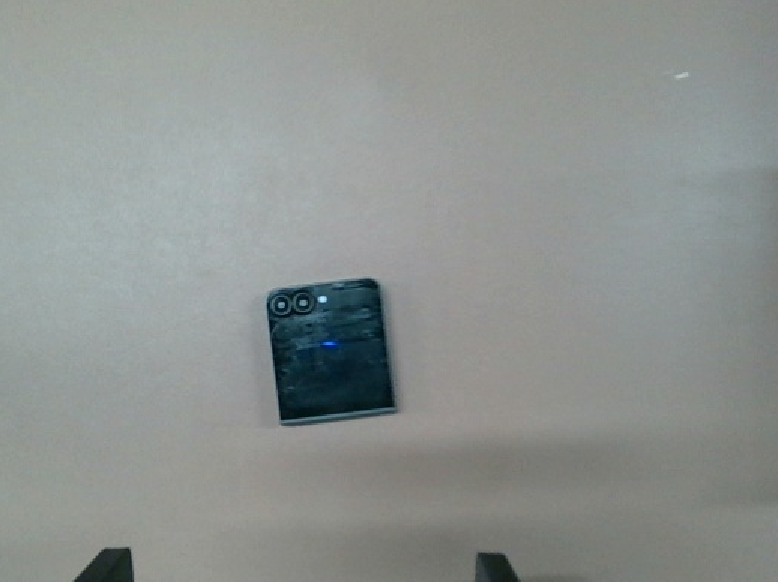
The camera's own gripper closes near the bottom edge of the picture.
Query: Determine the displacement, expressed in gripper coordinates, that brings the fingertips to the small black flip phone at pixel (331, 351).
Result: Right 0.002 m / up 0.040 m / forward 0.198 m.
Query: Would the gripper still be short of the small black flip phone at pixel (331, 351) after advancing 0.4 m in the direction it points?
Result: No.
